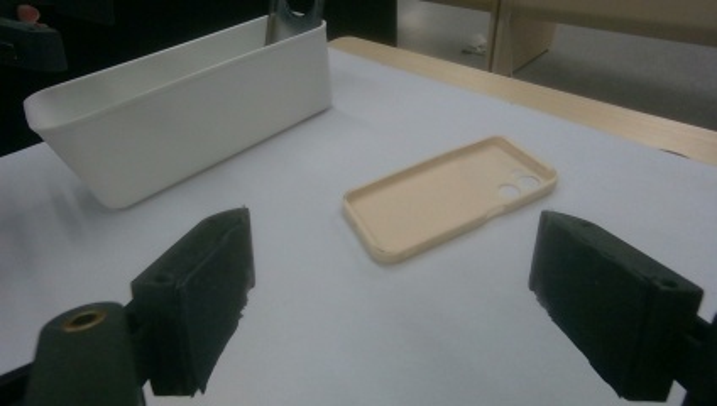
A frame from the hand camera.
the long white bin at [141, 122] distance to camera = 30.9 centimeters
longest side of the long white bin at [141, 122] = 25.9 centimeters
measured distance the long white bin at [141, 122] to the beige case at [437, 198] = 25.8 centimeters
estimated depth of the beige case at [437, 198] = 30.8 centimeters
